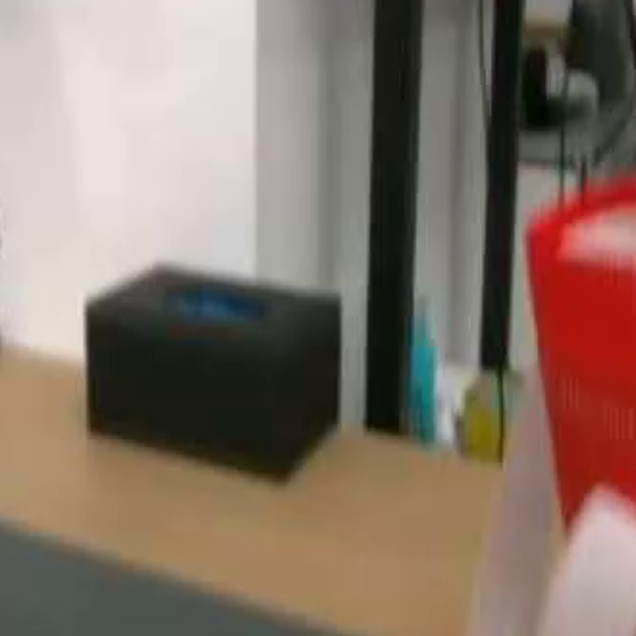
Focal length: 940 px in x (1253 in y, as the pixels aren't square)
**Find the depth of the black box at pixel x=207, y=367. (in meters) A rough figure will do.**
0.78 meters

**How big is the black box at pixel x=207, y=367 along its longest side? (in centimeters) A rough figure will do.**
22 centimeters

